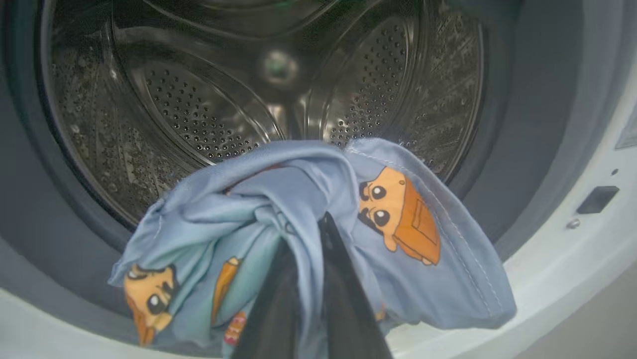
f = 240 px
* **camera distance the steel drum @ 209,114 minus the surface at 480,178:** 8.6 inches
